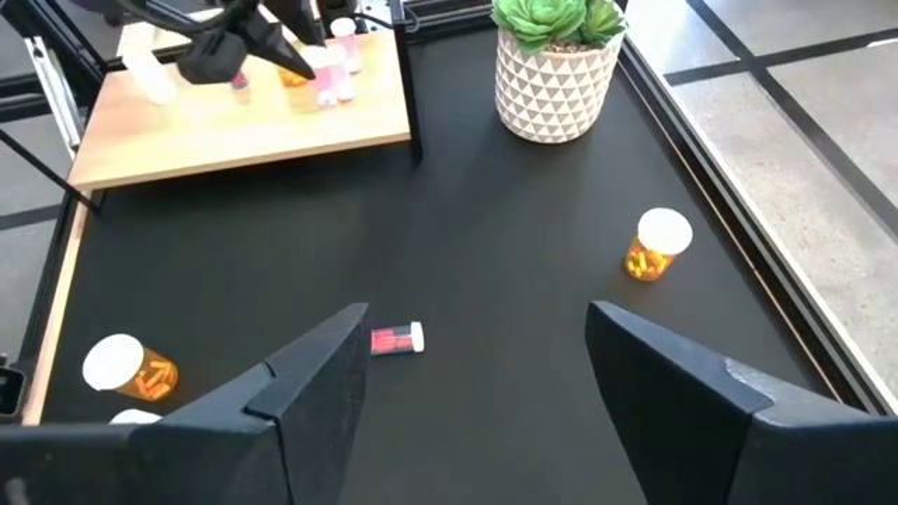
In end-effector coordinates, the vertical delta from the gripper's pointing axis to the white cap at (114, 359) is 16.1 cm down.
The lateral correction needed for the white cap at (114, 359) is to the left.
